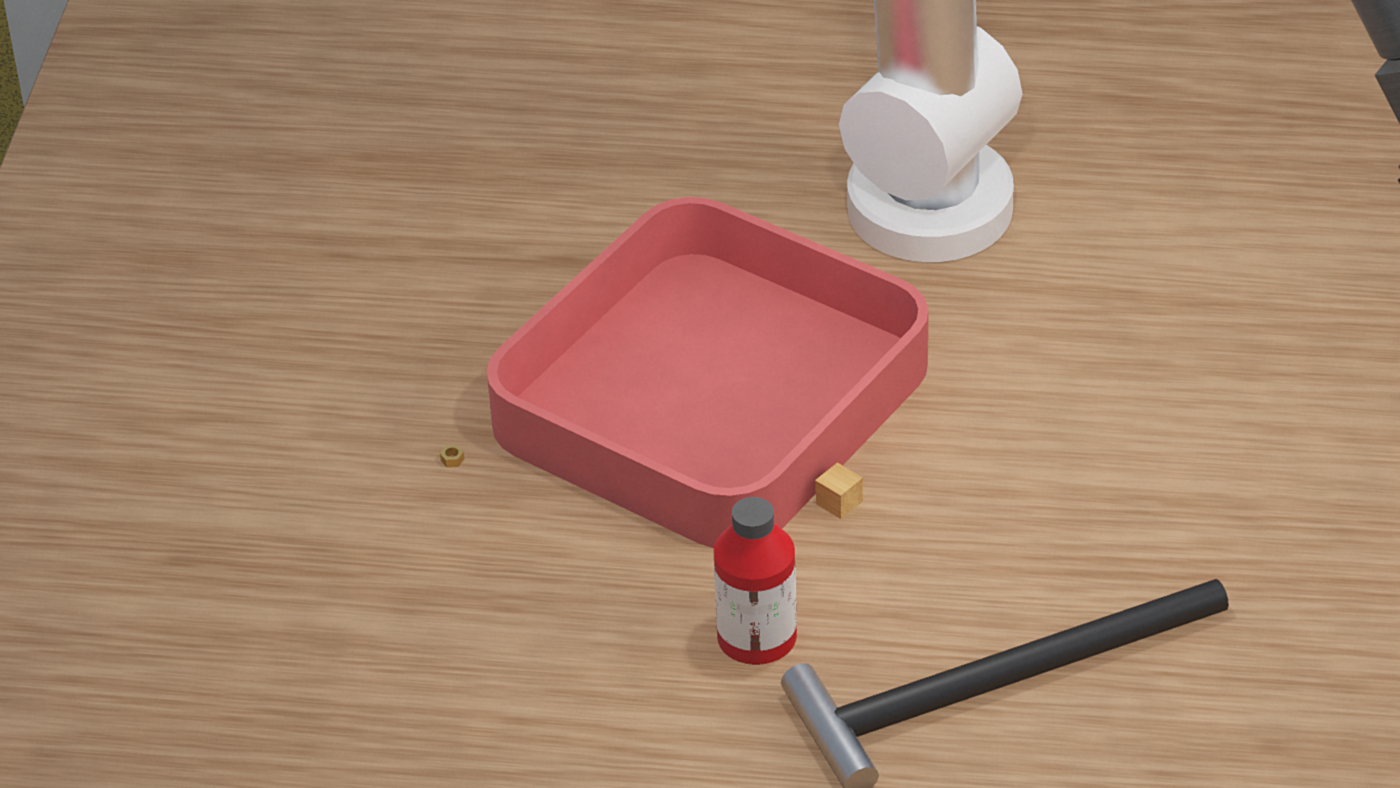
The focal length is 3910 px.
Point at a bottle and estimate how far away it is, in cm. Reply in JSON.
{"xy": [755, 586], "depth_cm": 279.4}
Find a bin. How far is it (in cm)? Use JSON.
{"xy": [708, 367], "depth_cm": 308.3}
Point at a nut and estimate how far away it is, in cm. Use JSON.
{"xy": [452, 452], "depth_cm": 302.1}
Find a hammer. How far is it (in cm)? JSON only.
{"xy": [978, 677], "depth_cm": 280.1}
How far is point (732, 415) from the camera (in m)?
3.041
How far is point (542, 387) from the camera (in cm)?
307.2
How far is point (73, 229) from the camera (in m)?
3.238
